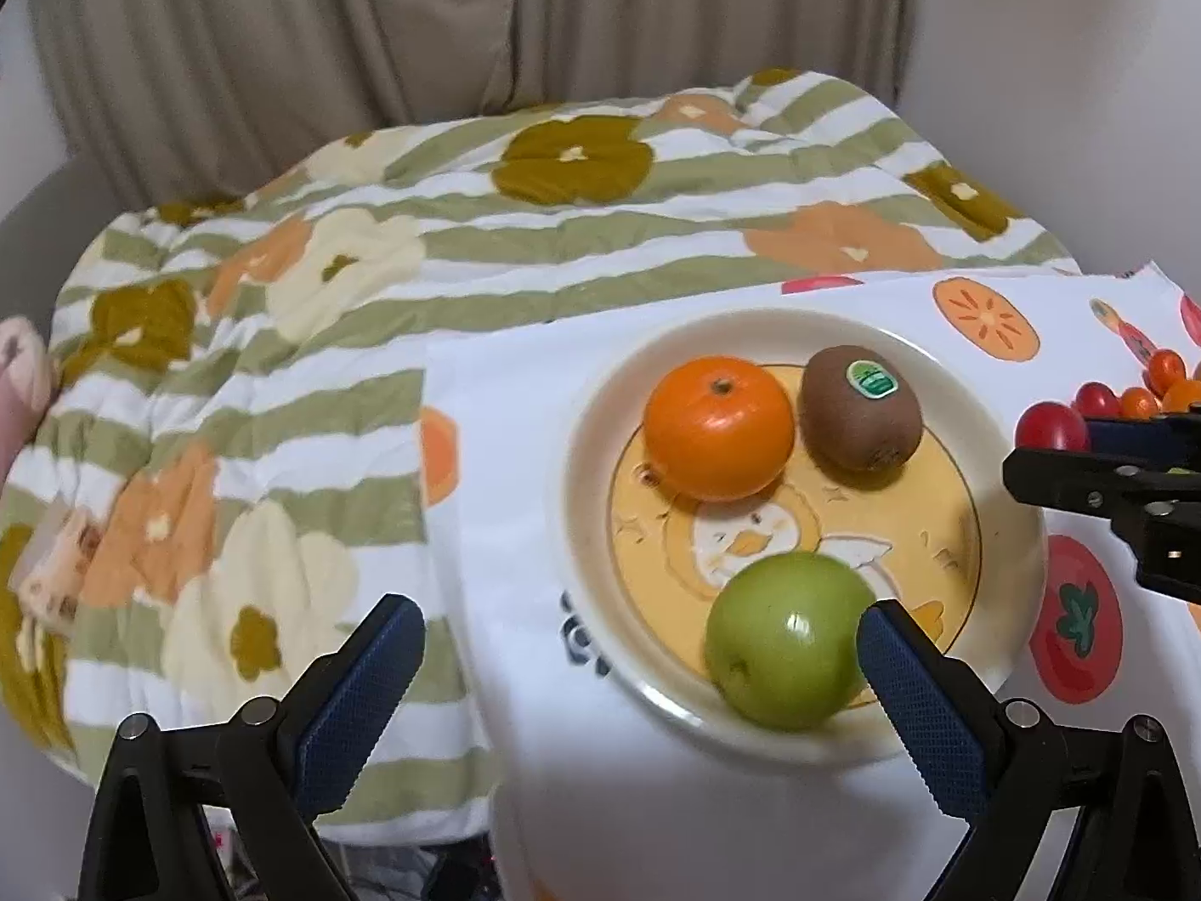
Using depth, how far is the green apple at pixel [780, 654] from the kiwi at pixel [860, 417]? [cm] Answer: My estimate is 10.2cm.
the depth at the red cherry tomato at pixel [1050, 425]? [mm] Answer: Roughly 136mm.
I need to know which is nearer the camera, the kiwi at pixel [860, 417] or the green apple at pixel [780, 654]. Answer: The green apple is closer to the camera.
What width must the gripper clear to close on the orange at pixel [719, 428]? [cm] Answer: That'd be about 5.6cm.
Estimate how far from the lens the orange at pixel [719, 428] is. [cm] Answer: It's roughly 17.8cm from the lens.
